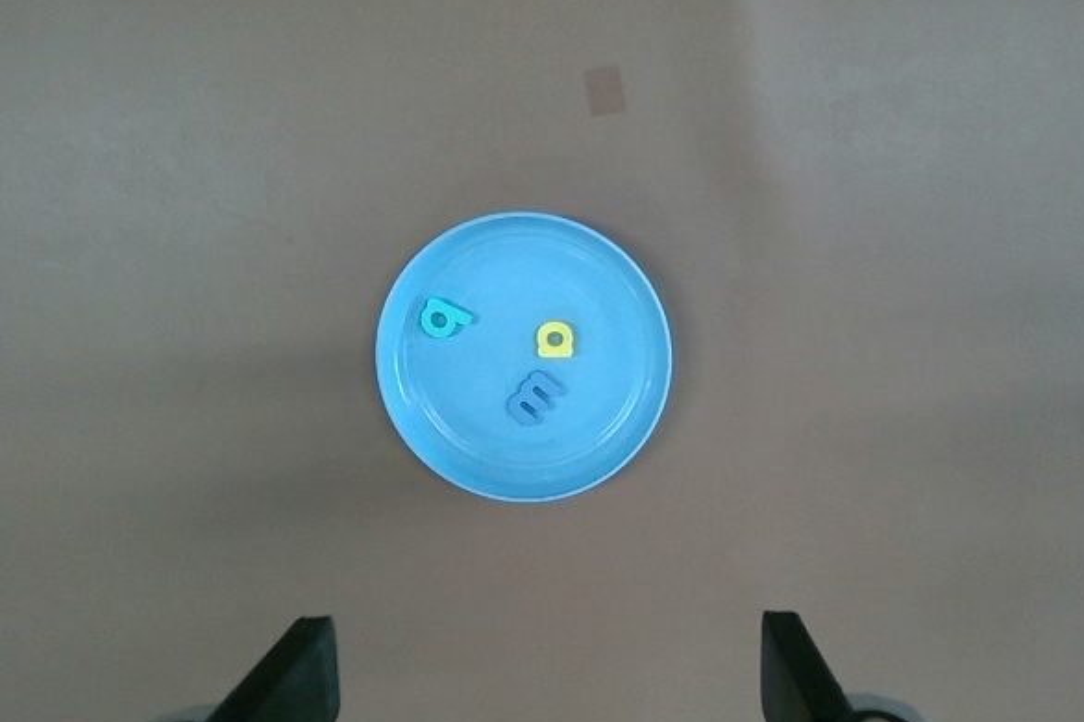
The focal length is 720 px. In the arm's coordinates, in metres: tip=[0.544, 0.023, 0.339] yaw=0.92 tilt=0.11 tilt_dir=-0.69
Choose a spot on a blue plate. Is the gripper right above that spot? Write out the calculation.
Blue plate: pixel (592, 385)
Going straight down, the gripper lands at: (584, 350)
Error right in the image ≈ 0.005 m
Error up in the image ≈ -0.025 m
Image right, in the arm's axes = (cos(yaw), sin(yaw)) = (cos(0.92), sin(0.92)) = (0.606, 0.796)
Image up, in the arm's axes = (-sin(yaw), cos(yaw)) = (-0.796, 0.606)
Move = error right × image right + error up × image up = 0.005 × (0.606, 0.796) + (-0.025) × (-0.796, 0.606) = (0.023, -0.011) m
Goal = tip + move = (0.544, 0.023) + (0.023, -0.011) = (0.567, 0.012) m
Distance to move = √(0.023² + (-0.011)²) = 0.025 m
Lined up (within 0.02 m)? 0.025 ≥ 0.02, so no
